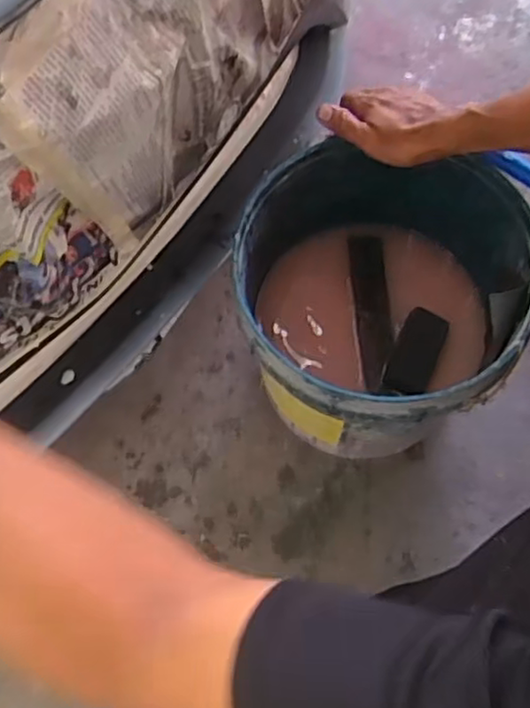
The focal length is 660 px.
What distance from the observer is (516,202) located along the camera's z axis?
2.289ft

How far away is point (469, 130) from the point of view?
2.039ft

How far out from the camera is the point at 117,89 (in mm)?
436

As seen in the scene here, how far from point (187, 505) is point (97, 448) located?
0.478 feet

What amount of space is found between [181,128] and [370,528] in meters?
0.57

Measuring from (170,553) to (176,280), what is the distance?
514 millimetres

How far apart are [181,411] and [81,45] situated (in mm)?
616

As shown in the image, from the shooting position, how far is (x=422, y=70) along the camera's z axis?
1.18 metres

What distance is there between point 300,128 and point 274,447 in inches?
17.12

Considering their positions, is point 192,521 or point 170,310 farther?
point 192,521

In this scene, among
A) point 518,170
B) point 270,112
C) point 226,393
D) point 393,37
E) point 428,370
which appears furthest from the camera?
point 393,37

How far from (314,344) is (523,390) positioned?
0.32m

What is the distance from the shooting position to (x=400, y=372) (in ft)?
2.51

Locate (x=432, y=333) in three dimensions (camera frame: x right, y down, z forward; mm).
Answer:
(198, -24, 783)

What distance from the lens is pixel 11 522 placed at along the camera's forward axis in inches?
10.76

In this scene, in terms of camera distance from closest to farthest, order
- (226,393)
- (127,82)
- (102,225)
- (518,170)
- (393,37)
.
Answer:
(127,82), (102,225), (518,170), (226,393), (393,37)

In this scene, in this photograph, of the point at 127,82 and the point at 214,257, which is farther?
the point at 214,257

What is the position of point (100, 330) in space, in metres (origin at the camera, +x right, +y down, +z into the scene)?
(-0.187, -0.026, 0.752)

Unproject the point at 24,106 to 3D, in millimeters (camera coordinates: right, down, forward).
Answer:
(-142, -146, 390)

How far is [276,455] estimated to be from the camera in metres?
0.94

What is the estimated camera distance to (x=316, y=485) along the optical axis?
933 mm

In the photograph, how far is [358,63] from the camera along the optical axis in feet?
3.87
